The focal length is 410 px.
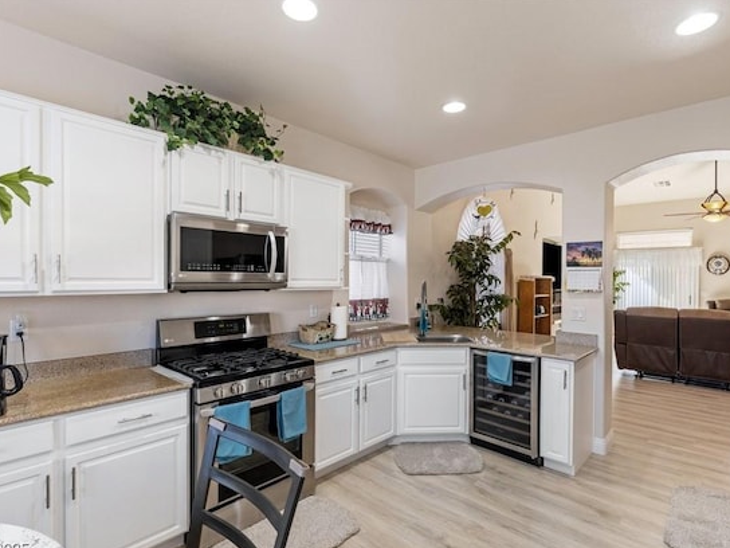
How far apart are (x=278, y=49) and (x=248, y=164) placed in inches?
29.8

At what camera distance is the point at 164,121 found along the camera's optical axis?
8.07 feet

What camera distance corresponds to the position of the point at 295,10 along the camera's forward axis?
198cm

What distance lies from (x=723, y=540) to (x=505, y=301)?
2.89m

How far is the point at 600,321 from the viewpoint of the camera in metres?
3.37

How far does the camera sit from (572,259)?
3546mm

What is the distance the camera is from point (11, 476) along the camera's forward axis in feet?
5.67

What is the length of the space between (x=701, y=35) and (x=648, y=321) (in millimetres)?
4498

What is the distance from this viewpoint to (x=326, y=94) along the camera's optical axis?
2.90 meters

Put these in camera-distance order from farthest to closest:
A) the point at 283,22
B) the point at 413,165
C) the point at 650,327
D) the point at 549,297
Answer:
the point at 549,297, the point at 650,327, the point at 413,165, the point at 283,22

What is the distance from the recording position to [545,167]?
12.3 ft

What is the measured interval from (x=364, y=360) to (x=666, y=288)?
8473mm

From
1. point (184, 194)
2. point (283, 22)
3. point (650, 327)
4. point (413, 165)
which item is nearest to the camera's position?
point (283, 22)

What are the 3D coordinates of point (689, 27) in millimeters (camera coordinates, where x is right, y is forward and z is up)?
(1648, 2023, 1251)

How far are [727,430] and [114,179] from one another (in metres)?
5.45

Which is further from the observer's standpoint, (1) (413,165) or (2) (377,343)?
(1) (413,165)

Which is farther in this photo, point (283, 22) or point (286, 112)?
point (286, 112)

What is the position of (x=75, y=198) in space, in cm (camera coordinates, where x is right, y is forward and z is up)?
(-144, 211, 38)

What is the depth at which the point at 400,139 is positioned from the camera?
378cm

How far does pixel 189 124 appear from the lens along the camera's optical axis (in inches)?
98.0

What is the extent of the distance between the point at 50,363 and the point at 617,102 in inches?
158

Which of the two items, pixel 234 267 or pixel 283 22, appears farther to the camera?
pixel 234 267

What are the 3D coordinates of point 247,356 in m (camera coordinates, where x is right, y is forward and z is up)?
(-0.80, 2.85, -0.57)
